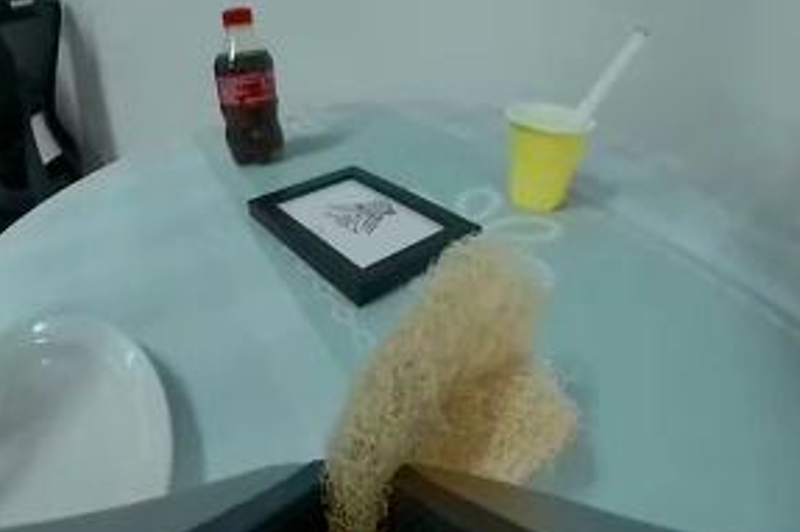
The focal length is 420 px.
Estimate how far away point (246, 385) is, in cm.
20.5
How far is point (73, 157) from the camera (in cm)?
132.3
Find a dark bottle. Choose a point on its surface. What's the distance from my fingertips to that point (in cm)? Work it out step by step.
Where the fingertips would meet: at (332, 458), depth ≈ 10.7 cm
Dark bottle: at (246, 68), depth ≈ 38.5 cm
Forward = object depth − fingertip depth = 38.5 − 10.7 = 27.8 cm
Right of the fingertips ≈ -10.2 cm
Down from the fingertips ≈ -24.0 cm
Distance = √(forward² + right² + down²) = √(27.8² + (-10.2)² + (-24.0)²) = 38.1 cm
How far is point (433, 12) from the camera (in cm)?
69.9
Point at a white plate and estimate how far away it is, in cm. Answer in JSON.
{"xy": [54, 424], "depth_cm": 17.7}
